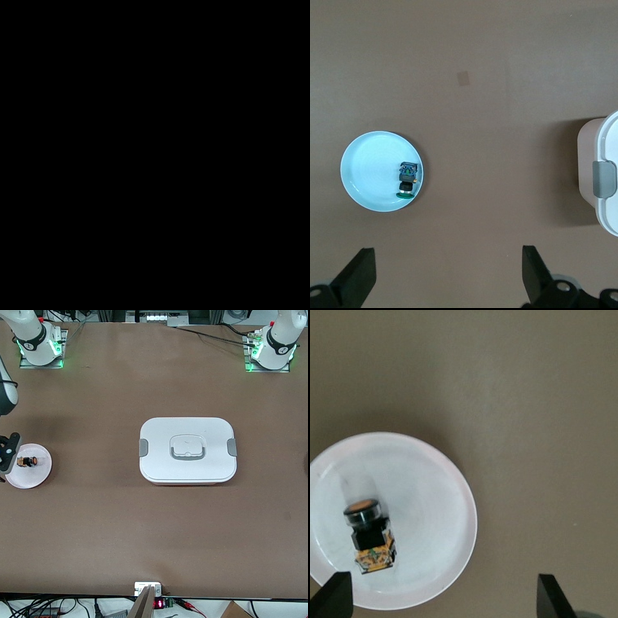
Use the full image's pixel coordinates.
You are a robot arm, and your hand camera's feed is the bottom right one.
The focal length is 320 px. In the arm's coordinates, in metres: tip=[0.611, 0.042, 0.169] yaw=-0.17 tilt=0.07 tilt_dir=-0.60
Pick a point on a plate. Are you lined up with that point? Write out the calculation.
Plate: pixel (430, 506)
Spot straight below the gripper: (446, 503)
Gap right in the picture ≈ -0.017 m
Gap up in the picture ≈ -0.004 m
Picture right, in the arm's axes = (cos(yaw), sin(yaw)) = (cos(-0.17), sin(-0.17)) = (0.986, -0.169)
Picture up, in the arm's axes = (-sin(yaw), cos(yaw)) = (0.169, 0.986)
Move = gap right * picture right + gap up * picture up = -0.017 * (0.986, -0.169) + (-0.004) * (0.169, 0.986) = (-0.017, -0.001) m
Goal = tip + move = (0.611, 0.042) + (-0.017, -0.001) = (0.594, 0.041) m
Length of the move = sqrt((-0.017)^2 + (-0.001)^2) = 0.017 m
Lined up (within 0.02 m)? 0.017 < 0.02, so yes
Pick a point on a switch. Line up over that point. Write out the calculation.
Switch: pixel (369, 535)
Spot straight below the gripper: (446, 503)
Gap right in the picture ≈ -0.072 m
Gap up in the picture ≈ -0.023 m
Picture right, in the arm's axes = (cos(yaw), sin(yaw)) = (cos(-0.17), sin(-0.17)) = (0.986, -0.169)
Picture up, in the arm's axes = (-sin(yaw), cos(yaw)) = (0.169, 0.986)
Move = gap right * picture right + gap up * picture up = -0.072 * (0.986, -0.169) + (-0.023) * (0.169, 0.986) = (-0.075, -0.011) m
Goal = tip + move = (0.611, 0.042) + (-0.075, -0.011) = (0.536, 0.031) m
Length of the move = sqrt((-0.075)^2 + (-0.011)^2) = 0.076 m
Already lined up (within 0.02 m)? 0.076 >= 0.02, so no
